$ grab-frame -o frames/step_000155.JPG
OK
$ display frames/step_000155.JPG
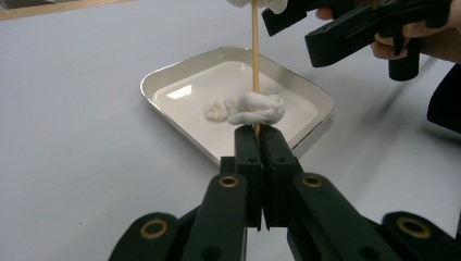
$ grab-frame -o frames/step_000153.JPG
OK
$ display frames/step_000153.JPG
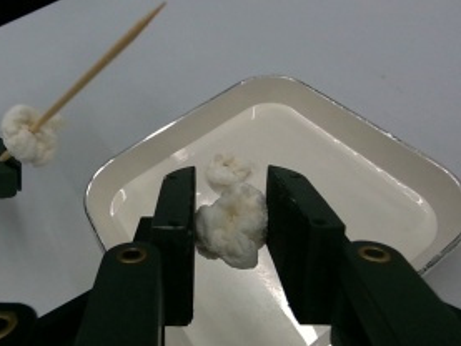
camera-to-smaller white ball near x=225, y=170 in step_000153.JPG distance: 20 cm
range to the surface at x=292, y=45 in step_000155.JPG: 36 cm
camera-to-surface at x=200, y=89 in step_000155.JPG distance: 25 cm
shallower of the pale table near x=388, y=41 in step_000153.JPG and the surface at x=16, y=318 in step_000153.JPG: The surface at x=16, y=318 in step_000153.JPG
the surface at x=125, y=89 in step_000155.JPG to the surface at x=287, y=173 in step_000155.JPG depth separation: 16 cm
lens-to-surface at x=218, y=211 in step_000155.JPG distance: 6 cm
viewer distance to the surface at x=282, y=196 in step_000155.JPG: 7 cm
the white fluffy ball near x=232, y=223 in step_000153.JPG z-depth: 9 cm
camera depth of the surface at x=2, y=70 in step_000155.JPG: 23 cm
